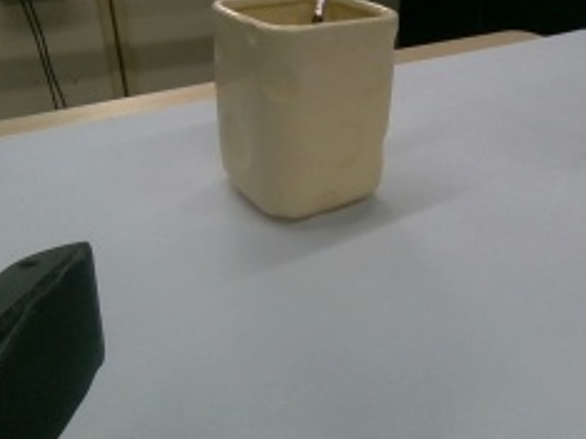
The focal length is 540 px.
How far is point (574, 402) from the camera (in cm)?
20.8
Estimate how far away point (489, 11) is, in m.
1.467
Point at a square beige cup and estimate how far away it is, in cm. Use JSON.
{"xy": [302, 71], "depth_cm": 25.6}
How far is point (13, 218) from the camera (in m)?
0.312
